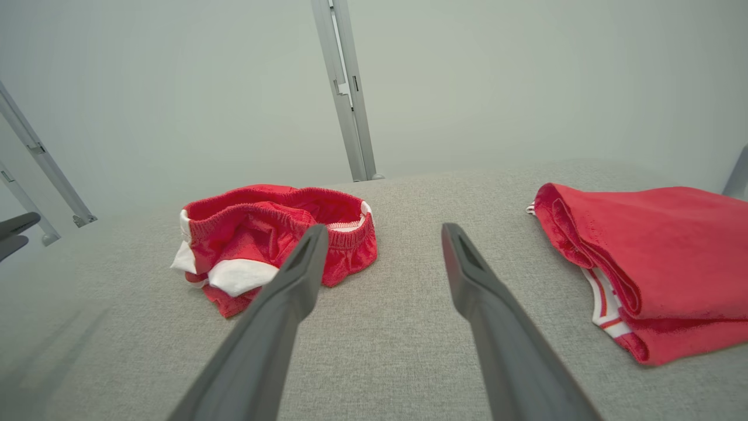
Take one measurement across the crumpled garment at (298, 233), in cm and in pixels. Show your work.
Physical span ≈ 19.4 cm
Endpoints: (177, 270), (371, 211)
Apparent span = √((371 − 177)² + (270 − 211)²) = 203 px
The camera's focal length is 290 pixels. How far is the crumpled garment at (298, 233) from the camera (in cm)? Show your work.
Distance = focal length × physical span / apparent span = 290 × 19.4 / 203 = 27.7 cm
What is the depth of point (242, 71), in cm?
70.8
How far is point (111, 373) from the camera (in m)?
0.237
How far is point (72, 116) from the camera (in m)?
0.820
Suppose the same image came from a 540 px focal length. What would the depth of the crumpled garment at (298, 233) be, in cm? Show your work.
Distance = focal length × physical span / apparent span = 540 × 19.4 / 203 = 51.6 cm
